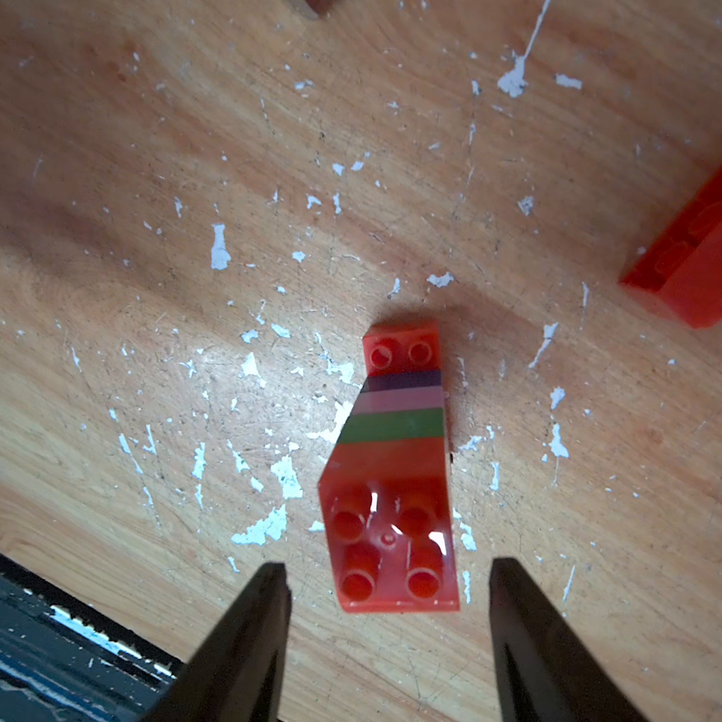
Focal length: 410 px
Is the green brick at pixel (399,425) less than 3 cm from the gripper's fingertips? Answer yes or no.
no

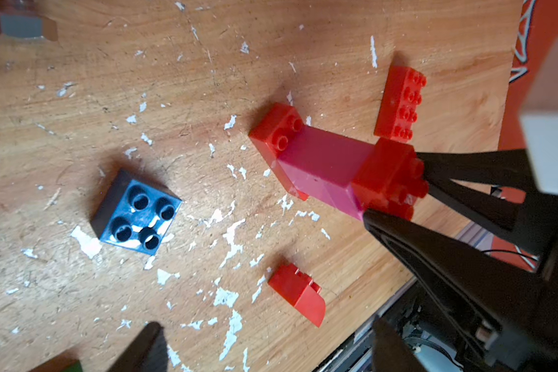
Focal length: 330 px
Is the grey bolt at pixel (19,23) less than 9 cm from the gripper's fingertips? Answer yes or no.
no

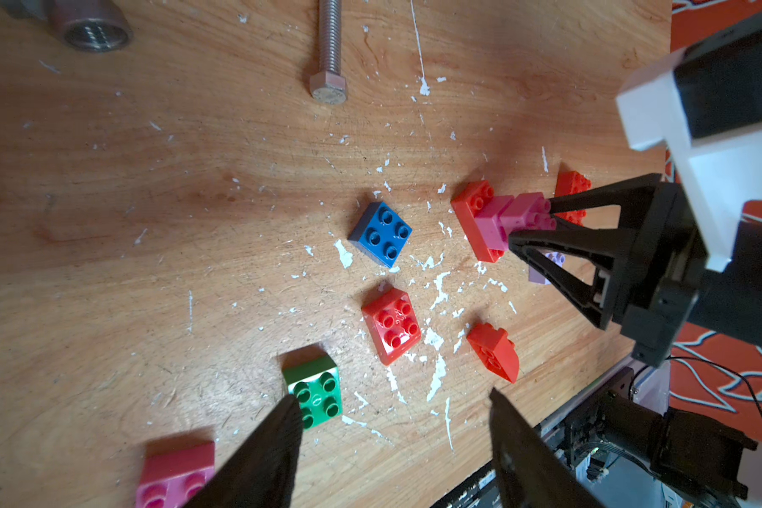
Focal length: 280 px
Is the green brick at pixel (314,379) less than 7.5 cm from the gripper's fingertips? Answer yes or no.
no

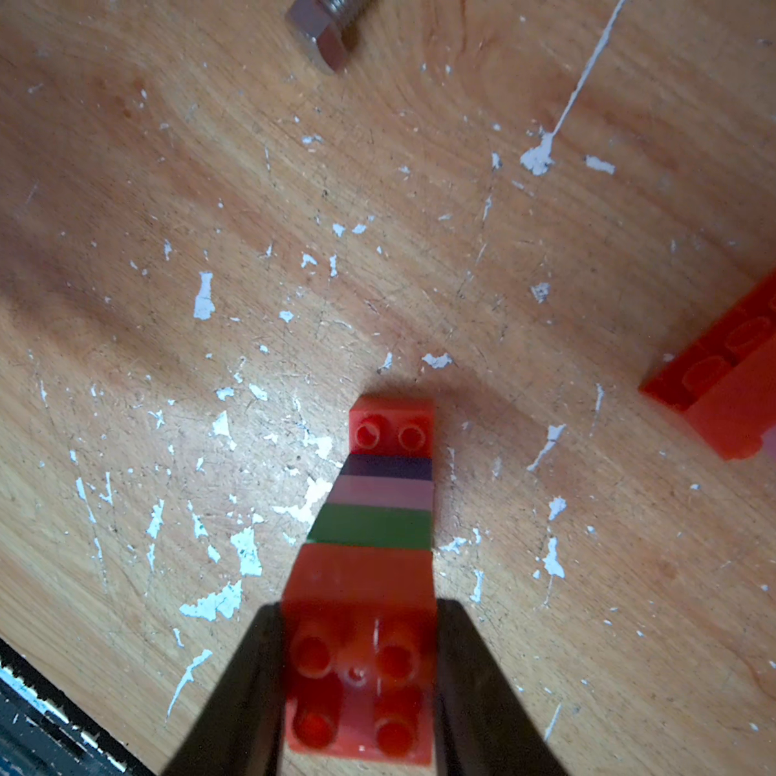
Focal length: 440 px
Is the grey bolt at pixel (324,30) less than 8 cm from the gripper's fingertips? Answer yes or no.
no

